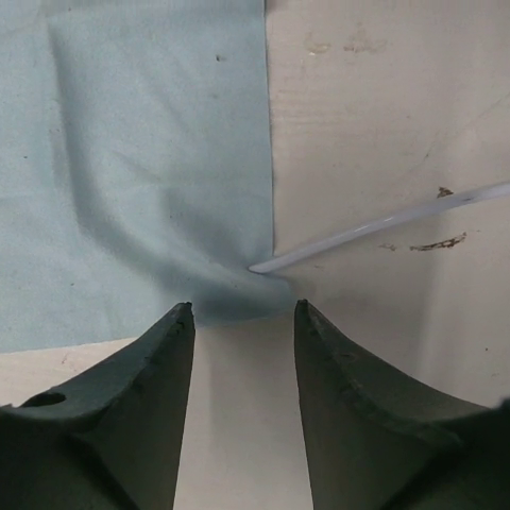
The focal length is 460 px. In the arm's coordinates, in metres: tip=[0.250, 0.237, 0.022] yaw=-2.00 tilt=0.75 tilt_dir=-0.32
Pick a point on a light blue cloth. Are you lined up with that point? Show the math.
Light blue cloth: at (79, 106)
Spot straight below the gripper: (245, 308)
Error right in the picture ~ -0.055 m
Error up in the picture ~ 0.067 m
Picture right, in the arm's axes = (cos(yaw), sin(yaw)) = (cos(-2.00), sin(-2.00)) = (-0.416, -0.909)
Picture up, in the arm's axes = (-sin(yaw), cos(yaw)) = (0.909, -0.416)
Move = error right * picture right + error up * picture up = -0.055 * (-0.416, -0.909) + 0.067 * (0.909, -0.416) = (0.084, 0.022) m
Goal = tip + move = (0.250, 0.237) + (0.084, 0.022) = (0.334, 0.259) m
Length of the move = sqrt(0.084**2 + 0.022**2) = 0.087 m
Lined up (within 0.02 m)? 0.087 >= 0.02, so no
